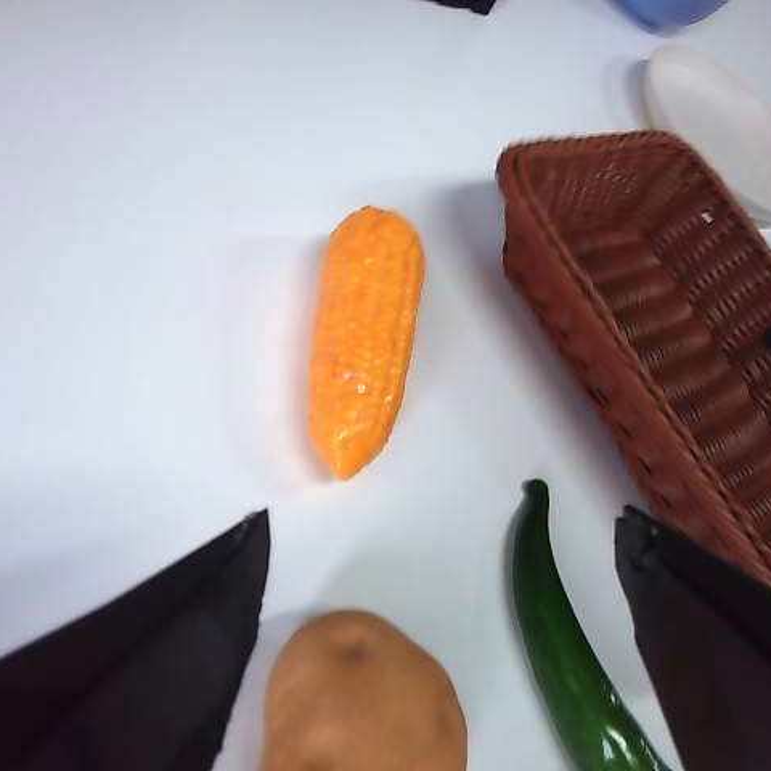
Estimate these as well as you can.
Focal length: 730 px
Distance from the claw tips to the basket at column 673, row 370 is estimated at 33.5 cm.
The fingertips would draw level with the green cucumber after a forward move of 12.4 cm.
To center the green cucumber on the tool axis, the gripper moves 5.1 cm right and 13.5 cm down.
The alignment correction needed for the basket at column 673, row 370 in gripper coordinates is 13.7 cm right and 7.2 cm down.
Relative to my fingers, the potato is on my left.
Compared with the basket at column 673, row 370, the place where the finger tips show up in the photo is lower.
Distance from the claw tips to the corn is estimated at 18.2 cm.
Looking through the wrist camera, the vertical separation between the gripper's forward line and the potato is 8.6 cm down.
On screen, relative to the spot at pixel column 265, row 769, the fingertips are higher.
